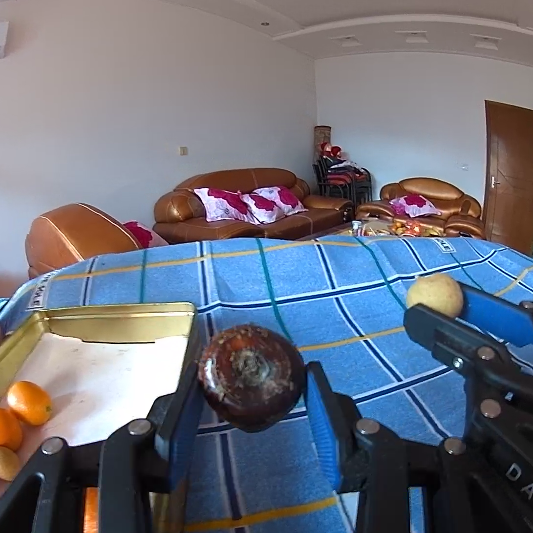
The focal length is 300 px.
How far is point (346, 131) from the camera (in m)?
3.81
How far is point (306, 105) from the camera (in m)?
3.74
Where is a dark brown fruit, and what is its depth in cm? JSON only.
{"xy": [252, 373], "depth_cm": 10.3}
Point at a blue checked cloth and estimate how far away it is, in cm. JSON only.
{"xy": [266, 523], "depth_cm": 13.2}
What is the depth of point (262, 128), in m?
3.28
